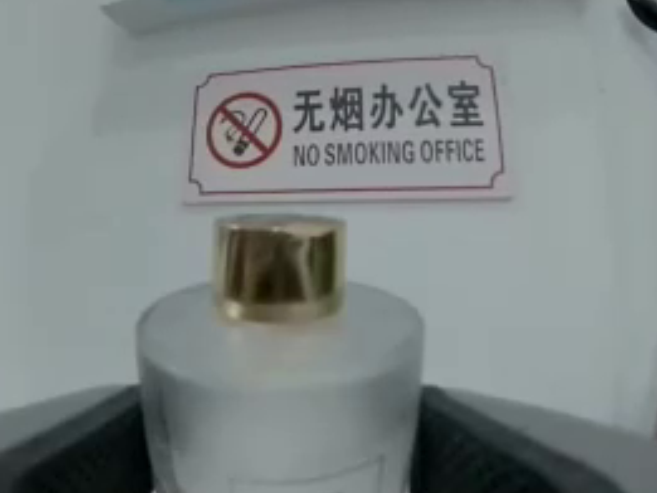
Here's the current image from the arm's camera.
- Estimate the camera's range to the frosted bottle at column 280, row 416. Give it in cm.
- Depth: 5.5 cm.
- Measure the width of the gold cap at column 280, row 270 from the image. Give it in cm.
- My estimate is 2.6 cm.
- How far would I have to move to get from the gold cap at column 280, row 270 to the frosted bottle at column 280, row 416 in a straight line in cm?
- Close to 2.6 cm.
